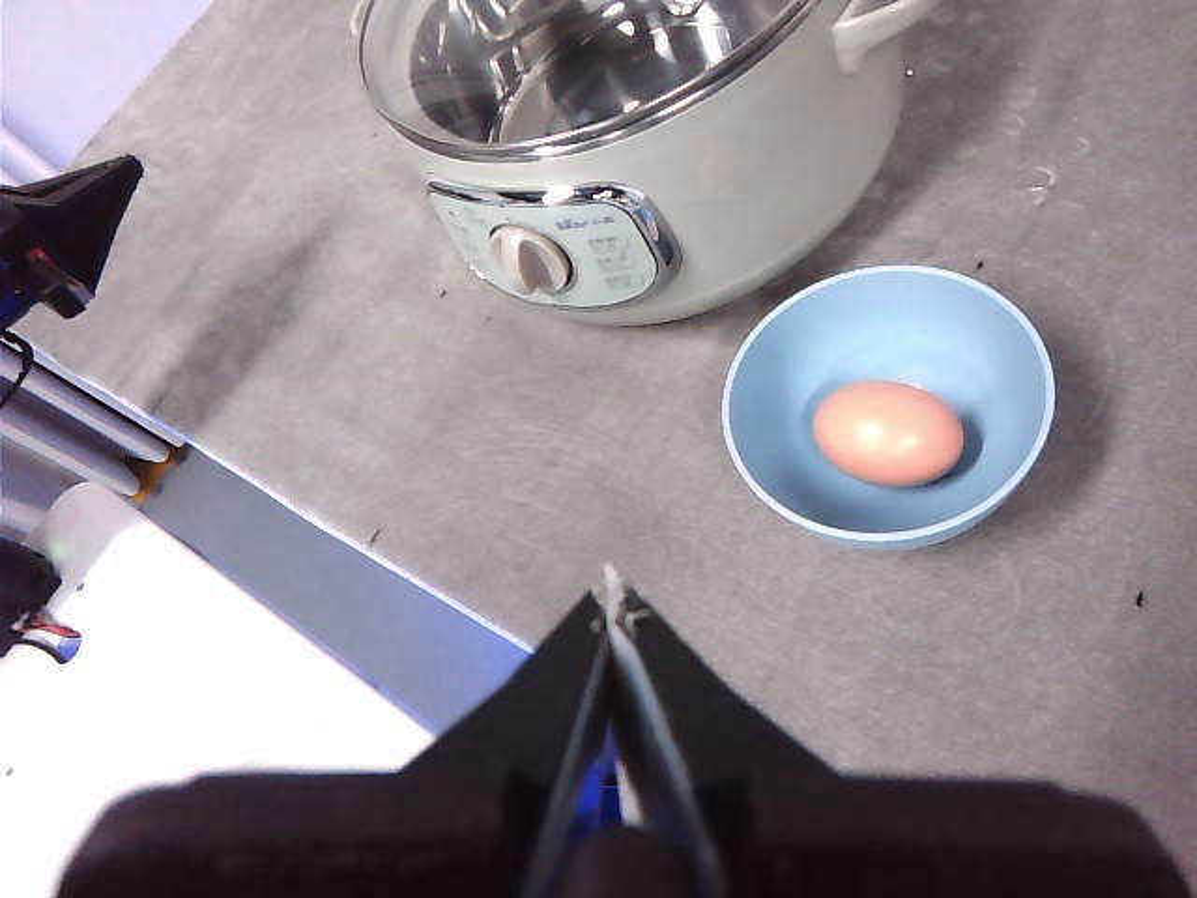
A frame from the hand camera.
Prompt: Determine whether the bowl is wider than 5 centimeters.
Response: yes

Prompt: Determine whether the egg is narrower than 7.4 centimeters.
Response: yes

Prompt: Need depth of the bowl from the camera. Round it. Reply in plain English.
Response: Seen from the camera, the bowl lies at a depth of 35 centimeters.

